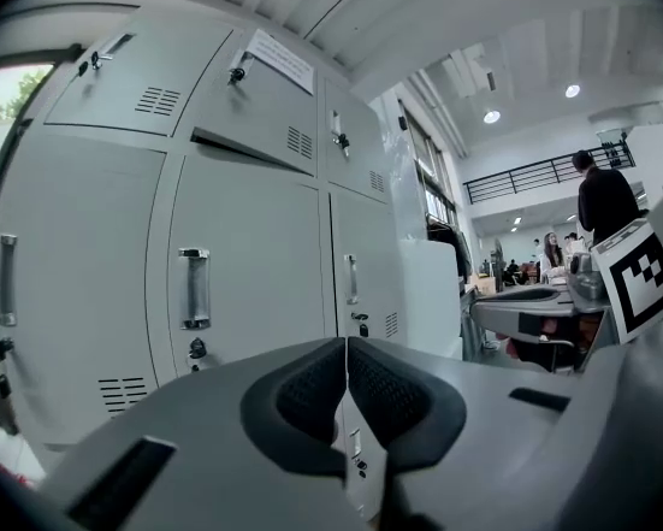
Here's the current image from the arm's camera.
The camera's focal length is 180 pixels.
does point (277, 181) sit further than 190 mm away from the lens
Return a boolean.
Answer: True
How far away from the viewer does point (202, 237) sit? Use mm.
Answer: 239 mm or so.
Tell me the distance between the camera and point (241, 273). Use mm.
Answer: Approximately 273 mm.
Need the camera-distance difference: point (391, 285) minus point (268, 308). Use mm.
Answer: Approximately 240 mm.
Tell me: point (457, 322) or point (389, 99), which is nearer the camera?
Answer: Point (457, 322) is nearer the lens.
